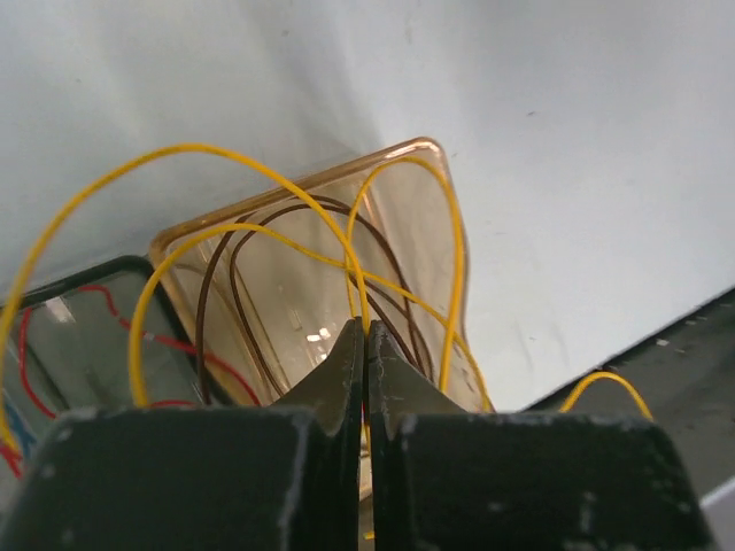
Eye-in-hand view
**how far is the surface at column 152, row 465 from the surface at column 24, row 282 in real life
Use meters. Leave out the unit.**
0.168

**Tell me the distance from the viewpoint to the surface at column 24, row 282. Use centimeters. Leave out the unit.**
16.0

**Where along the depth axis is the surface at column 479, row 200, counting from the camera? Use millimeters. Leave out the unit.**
198

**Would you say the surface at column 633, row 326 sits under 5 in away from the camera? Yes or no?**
no

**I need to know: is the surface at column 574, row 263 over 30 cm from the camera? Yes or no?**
no

